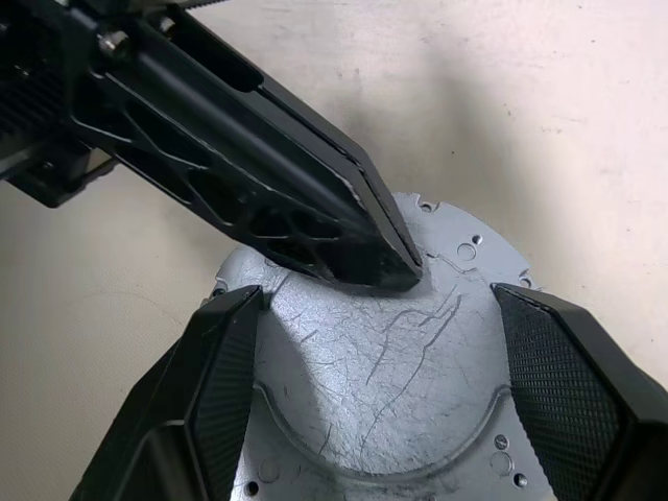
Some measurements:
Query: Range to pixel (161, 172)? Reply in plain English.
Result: Maybe 3.2 in.
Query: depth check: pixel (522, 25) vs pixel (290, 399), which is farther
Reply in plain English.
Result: Pixel (522, 25) is deeper.
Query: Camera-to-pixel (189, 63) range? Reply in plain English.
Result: Somewhere near 2.8 in.
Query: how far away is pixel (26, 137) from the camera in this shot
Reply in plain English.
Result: I'd say 3.0 in.
